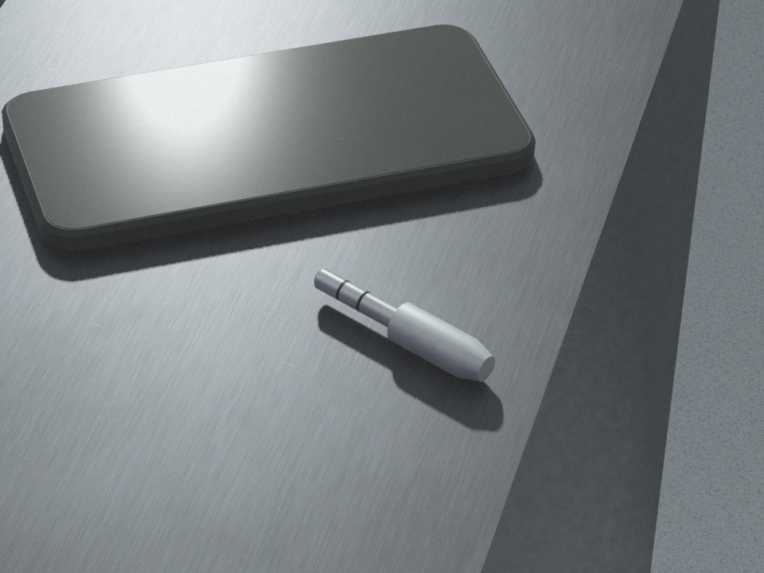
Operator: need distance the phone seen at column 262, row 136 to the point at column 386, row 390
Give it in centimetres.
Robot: approximately 11.2 centimetres
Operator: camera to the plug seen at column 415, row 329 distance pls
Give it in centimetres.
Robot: approximately 75.2 centimetres
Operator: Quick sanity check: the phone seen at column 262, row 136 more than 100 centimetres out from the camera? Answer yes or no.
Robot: no
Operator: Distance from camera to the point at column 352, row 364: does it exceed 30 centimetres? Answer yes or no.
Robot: yes
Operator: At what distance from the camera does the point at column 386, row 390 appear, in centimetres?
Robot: approximately 74.8 centimetres
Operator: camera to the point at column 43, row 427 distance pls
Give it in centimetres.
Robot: approximately 73.3 centimetres
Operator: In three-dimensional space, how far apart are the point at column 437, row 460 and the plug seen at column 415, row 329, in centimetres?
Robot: approximately 4.3 centimetres
